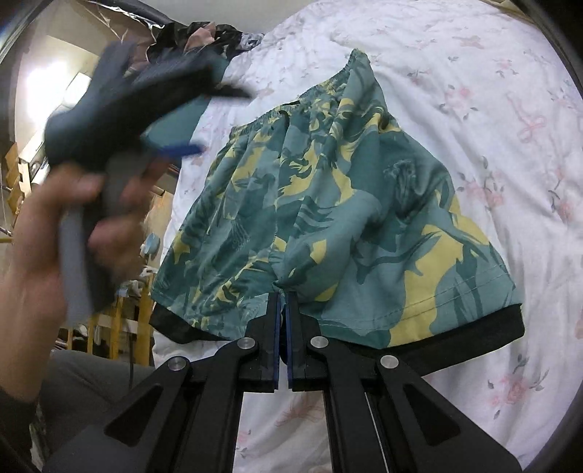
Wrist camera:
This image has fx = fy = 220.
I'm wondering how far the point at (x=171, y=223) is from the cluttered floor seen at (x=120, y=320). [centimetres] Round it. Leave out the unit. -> 134
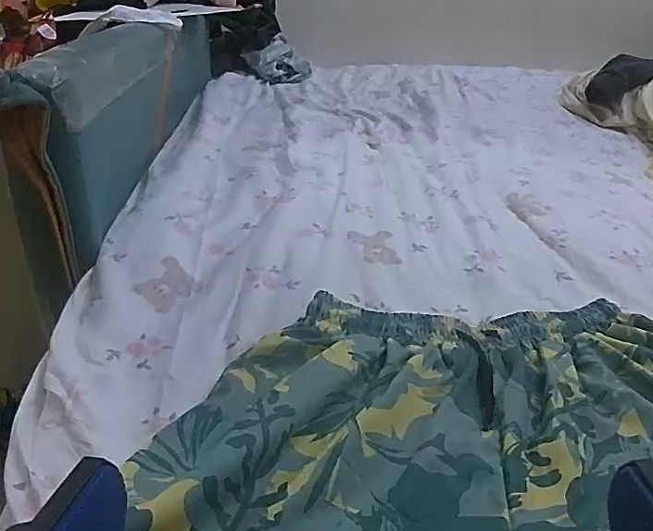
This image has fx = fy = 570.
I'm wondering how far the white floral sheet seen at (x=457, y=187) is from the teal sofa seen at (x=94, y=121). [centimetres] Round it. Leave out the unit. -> 48
